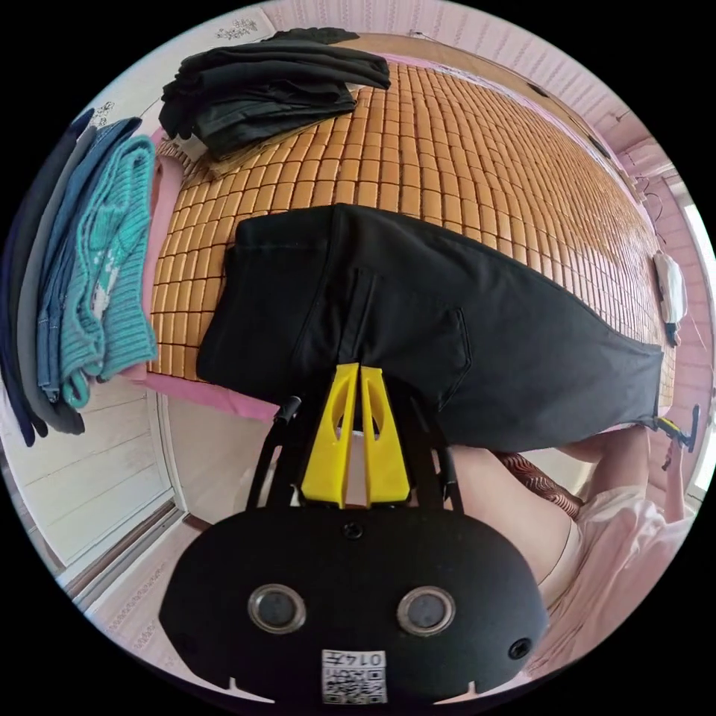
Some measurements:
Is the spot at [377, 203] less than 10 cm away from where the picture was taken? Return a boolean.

false

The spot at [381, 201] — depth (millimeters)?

roughly 202 mm

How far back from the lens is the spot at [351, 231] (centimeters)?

roughly 18.9 cm

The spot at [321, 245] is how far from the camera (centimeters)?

roughly 19.6 cm

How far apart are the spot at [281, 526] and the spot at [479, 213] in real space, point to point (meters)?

roughly 0.337 m

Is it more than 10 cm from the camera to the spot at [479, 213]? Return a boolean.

true

